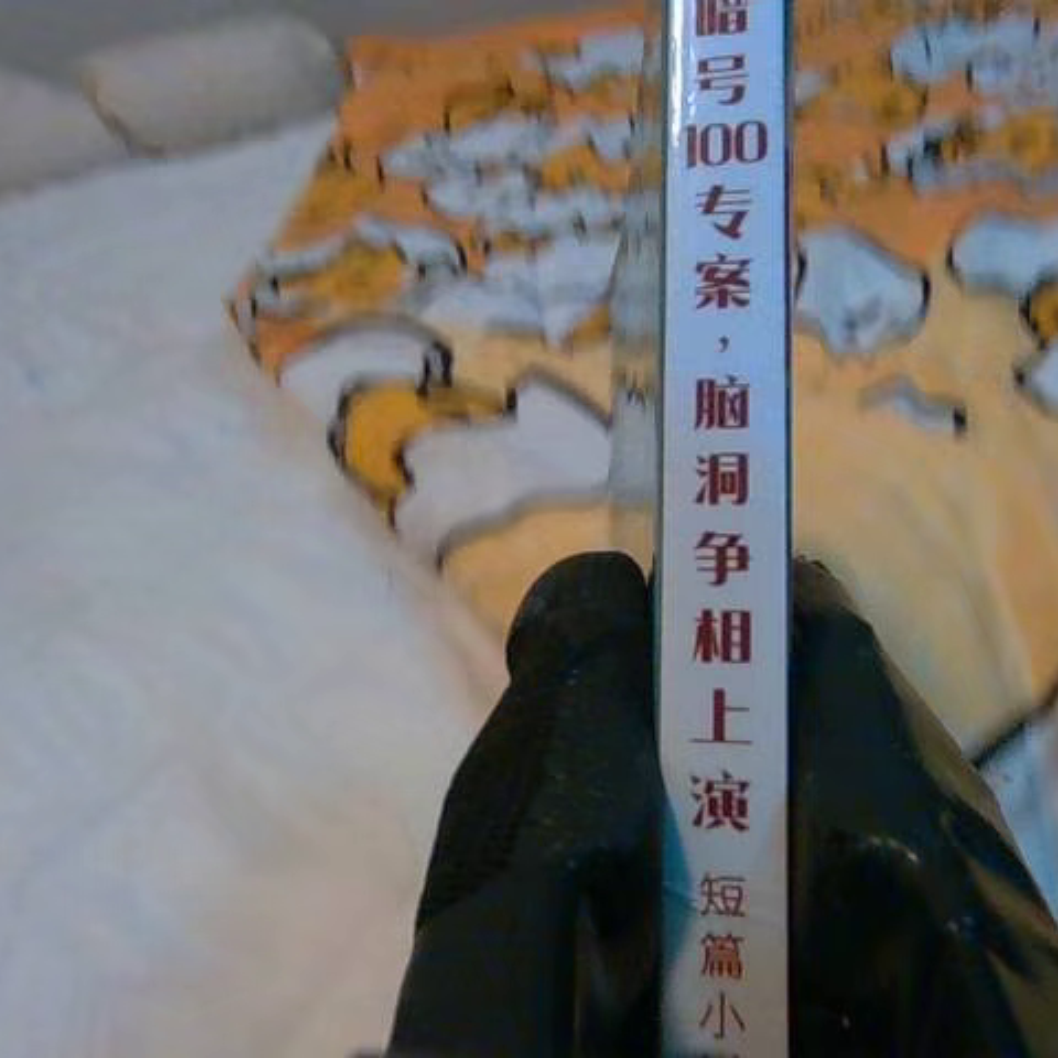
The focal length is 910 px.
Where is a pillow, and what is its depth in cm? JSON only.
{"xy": [150, 93], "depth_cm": 98.9}
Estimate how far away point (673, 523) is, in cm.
6.9
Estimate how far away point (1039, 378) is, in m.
0.425
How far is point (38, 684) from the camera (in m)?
0.383
